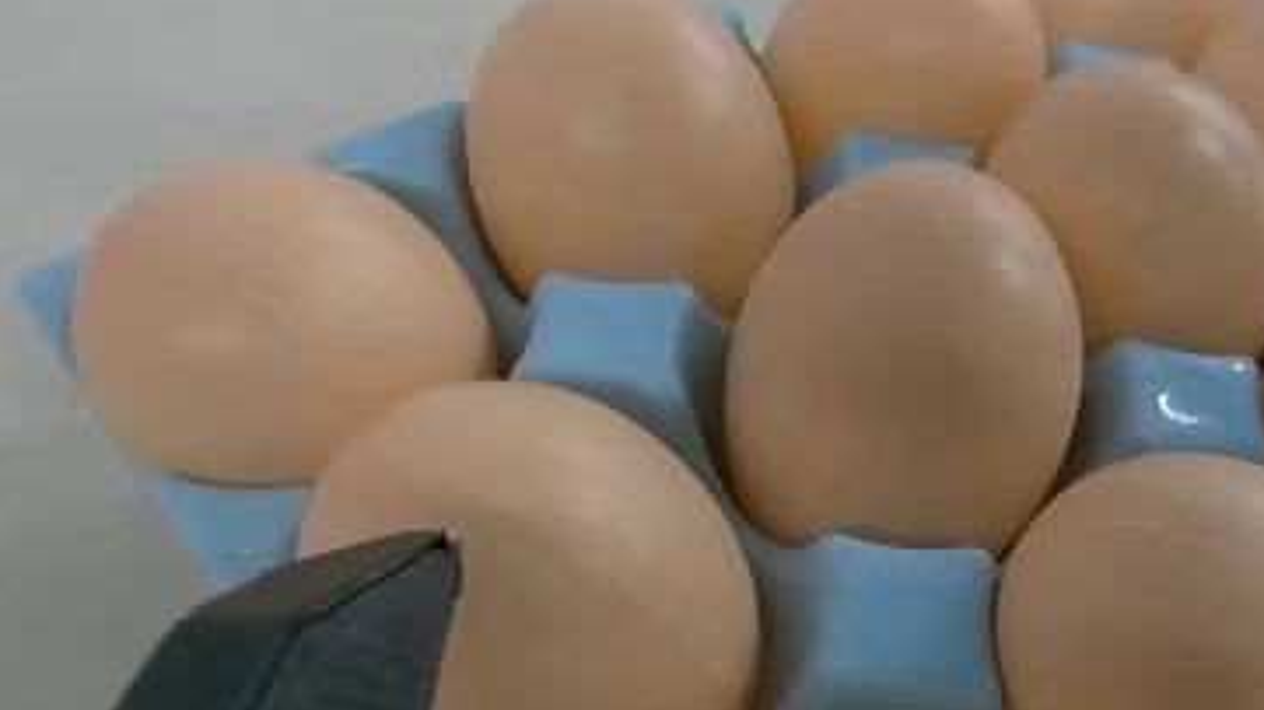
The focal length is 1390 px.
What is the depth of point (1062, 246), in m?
0.155
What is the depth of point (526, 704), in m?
0.114
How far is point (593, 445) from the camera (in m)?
0.121
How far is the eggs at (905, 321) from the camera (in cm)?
14.6
